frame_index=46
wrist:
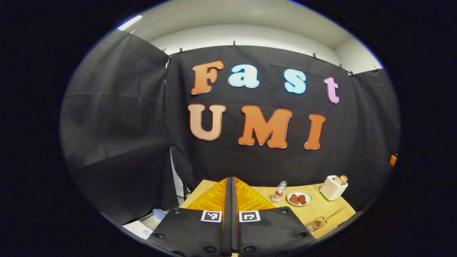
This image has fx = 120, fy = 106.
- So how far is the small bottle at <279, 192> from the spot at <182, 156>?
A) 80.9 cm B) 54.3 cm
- A
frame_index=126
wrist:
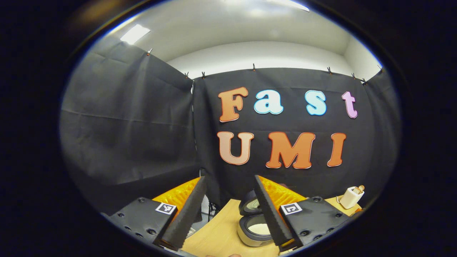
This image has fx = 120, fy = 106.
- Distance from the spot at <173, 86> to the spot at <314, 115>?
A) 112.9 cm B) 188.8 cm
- A
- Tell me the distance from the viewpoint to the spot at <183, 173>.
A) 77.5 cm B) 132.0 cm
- A
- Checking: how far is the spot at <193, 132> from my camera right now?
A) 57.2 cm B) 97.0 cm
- B
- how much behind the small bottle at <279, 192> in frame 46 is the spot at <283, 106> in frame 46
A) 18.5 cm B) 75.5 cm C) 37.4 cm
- A
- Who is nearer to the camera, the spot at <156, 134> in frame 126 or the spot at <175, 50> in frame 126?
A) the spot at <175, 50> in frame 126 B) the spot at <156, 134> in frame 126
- B
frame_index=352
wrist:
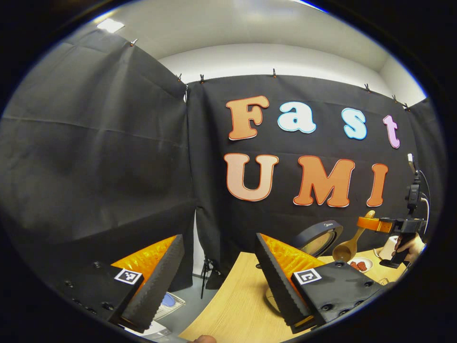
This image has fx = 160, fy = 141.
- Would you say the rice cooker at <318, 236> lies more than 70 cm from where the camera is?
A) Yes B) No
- B
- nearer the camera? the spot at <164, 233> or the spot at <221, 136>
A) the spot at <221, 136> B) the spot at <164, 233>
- B
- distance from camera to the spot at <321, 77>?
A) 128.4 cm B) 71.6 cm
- B
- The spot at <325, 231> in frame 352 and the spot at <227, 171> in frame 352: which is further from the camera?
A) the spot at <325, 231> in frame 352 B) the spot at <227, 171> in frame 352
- B
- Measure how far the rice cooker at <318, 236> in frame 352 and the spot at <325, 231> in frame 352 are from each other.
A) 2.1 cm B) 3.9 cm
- A
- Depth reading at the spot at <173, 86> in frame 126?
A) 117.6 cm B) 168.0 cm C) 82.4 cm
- C
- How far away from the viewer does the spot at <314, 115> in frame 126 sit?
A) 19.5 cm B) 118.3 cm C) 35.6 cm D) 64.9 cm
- D
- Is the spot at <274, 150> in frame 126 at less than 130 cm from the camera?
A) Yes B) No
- A
